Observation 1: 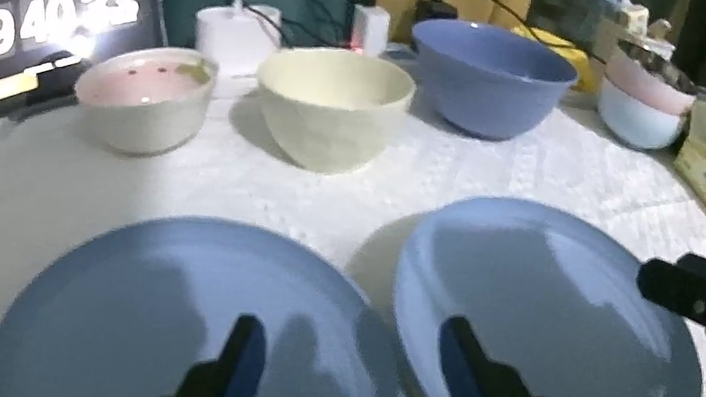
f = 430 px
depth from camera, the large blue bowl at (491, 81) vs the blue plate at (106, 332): farther
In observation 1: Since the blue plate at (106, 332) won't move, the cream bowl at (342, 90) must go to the left in the image to meet it.
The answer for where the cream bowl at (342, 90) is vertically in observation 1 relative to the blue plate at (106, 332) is up.
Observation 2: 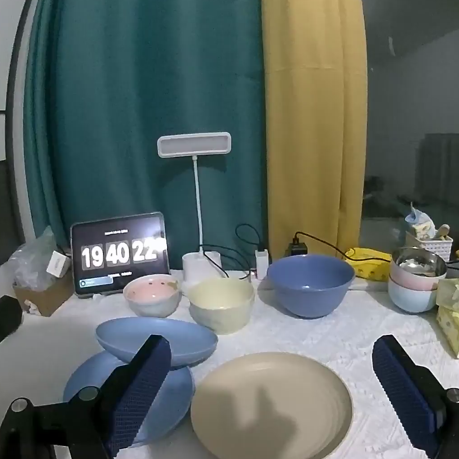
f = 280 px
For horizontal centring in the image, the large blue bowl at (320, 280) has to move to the left.
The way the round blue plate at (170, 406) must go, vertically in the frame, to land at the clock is up.
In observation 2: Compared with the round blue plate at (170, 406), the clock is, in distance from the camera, farther.
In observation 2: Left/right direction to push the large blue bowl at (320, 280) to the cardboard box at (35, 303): left.
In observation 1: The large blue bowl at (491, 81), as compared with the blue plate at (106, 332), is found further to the right in the image.
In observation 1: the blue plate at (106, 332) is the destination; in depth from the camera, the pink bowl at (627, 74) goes closer
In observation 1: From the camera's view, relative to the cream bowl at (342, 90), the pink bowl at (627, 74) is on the right.
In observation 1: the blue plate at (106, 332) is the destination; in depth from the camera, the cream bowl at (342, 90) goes closer
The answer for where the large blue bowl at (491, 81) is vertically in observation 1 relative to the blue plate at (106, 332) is up.
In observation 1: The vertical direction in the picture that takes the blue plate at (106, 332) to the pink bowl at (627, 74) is up.
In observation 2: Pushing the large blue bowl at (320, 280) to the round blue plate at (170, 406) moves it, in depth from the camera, closer
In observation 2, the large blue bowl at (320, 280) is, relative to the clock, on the right.
